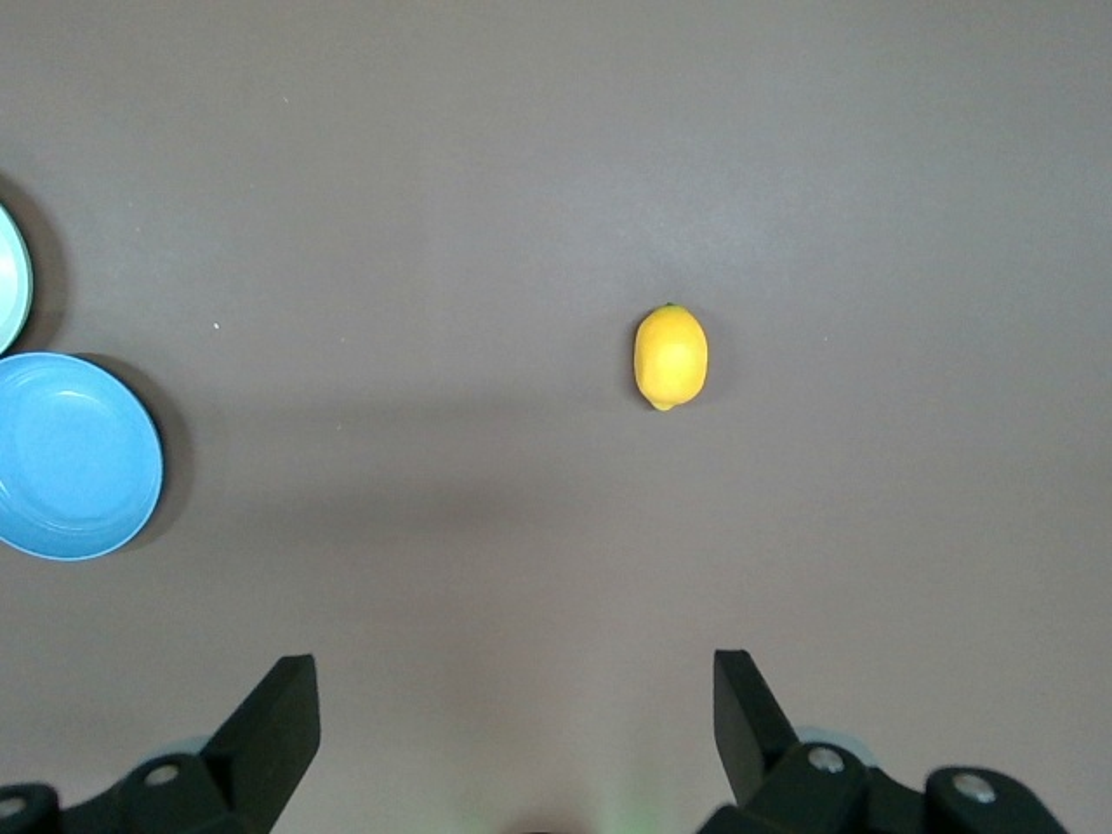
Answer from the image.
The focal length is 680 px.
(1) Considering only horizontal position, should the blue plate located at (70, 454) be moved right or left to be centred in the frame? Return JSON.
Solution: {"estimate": "right"}
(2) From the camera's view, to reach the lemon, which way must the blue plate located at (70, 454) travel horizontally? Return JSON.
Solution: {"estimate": "right"}
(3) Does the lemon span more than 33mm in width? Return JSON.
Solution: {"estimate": true}
